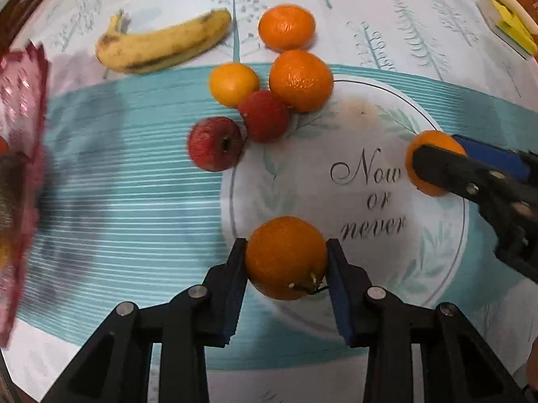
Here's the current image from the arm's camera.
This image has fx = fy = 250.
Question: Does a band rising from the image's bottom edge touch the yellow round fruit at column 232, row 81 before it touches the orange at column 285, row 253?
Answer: no

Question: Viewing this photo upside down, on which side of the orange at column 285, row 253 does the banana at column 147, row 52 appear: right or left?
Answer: right

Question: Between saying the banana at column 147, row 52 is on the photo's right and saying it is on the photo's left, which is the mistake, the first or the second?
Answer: the first

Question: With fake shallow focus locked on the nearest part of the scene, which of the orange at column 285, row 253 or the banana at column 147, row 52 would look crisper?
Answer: the orange

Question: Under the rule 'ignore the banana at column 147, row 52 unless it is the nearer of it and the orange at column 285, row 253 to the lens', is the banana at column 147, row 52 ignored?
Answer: yes

